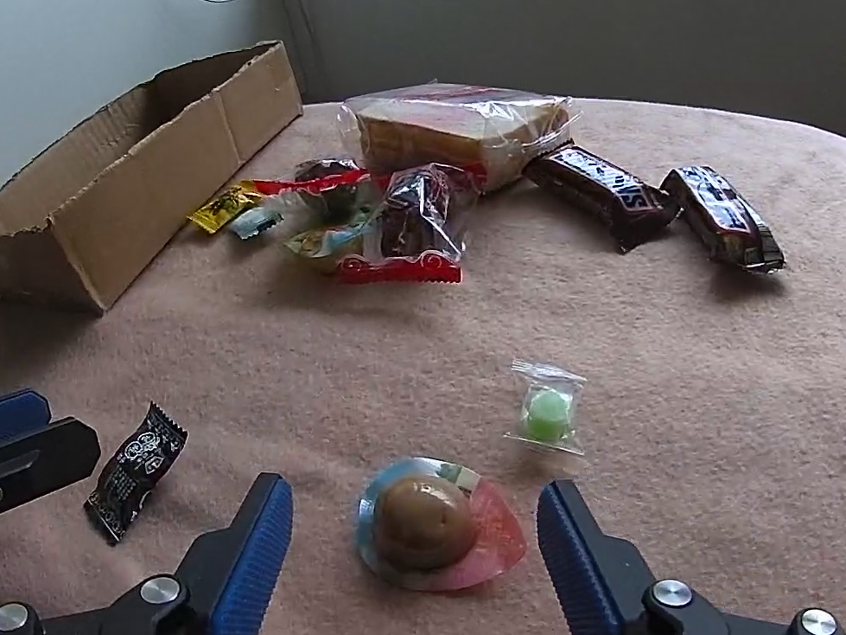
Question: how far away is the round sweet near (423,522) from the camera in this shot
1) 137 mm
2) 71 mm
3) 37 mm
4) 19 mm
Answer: 1)

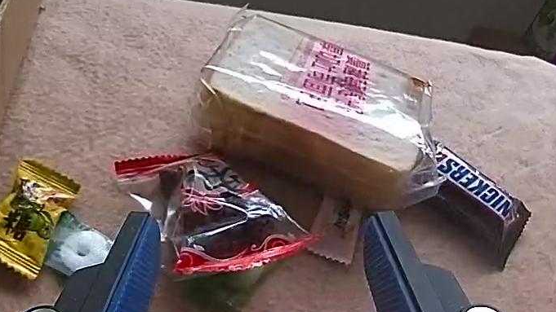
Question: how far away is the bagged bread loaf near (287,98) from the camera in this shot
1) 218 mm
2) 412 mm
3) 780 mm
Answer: 1)

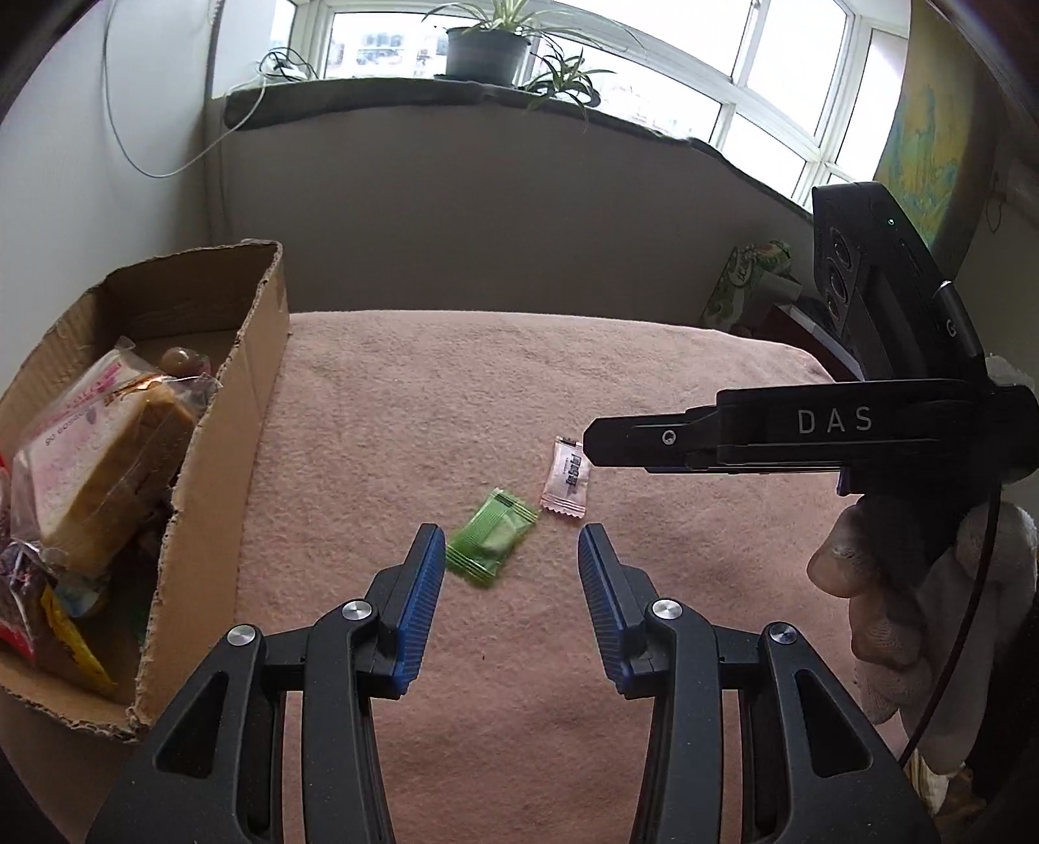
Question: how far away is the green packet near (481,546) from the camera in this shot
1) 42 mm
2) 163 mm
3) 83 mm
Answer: 2)

